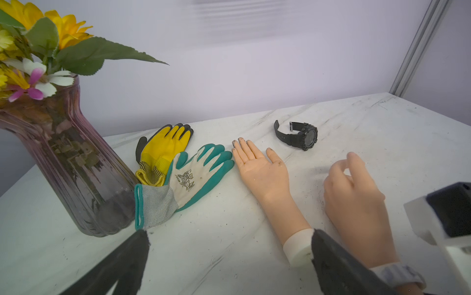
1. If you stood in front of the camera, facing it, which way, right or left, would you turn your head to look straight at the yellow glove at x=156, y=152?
right
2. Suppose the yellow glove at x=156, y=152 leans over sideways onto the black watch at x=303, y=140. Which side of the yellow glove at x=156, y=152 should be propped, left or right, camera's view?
right
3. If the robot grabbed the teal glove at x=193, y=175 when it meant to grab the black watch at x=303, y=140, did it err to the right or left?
left
